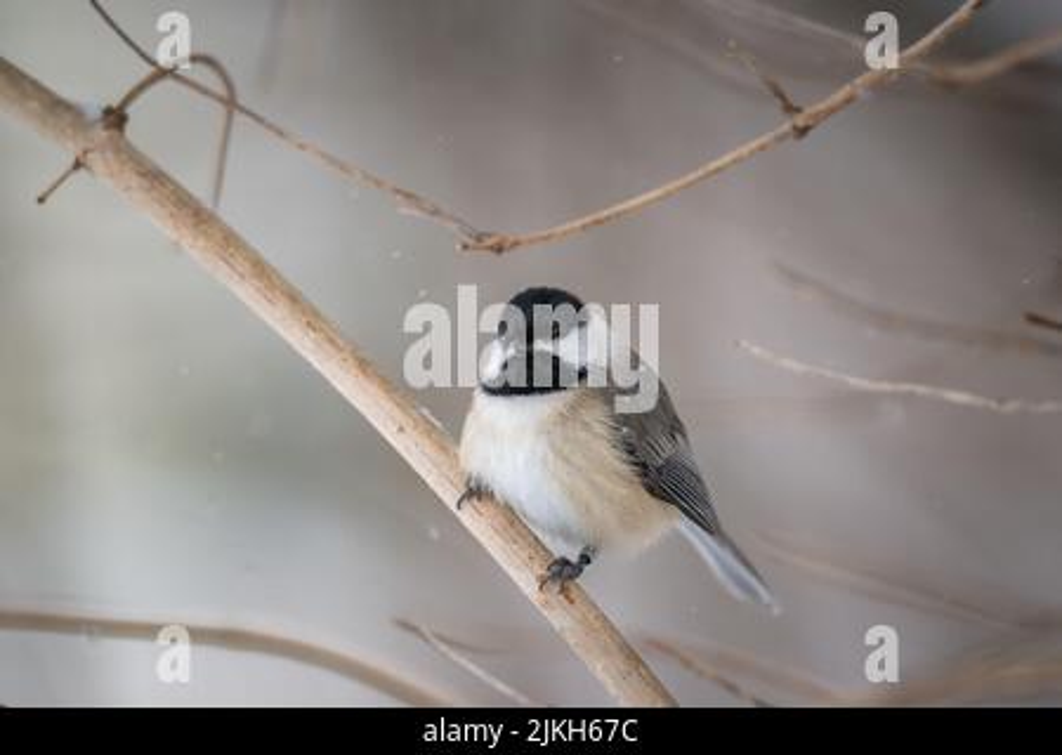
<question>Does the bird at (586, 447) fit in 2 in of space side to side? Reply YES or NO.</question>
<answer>NO</answer>
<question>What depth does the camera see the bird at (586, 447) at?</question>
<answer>20.3 in</answer>
